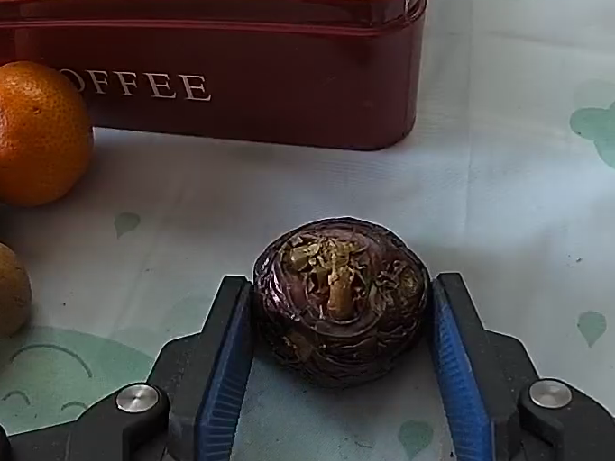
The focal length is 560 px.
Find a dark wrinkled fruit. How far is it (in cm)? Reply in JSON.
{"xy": [340, 289], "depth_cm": 10.6}
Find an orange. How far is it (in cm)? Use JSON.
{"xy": [24, 119], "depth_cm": 12.9}
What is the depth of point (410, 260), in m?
0.12
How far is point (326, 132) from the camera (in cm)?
15.5
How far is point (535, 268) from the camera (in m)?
0.13
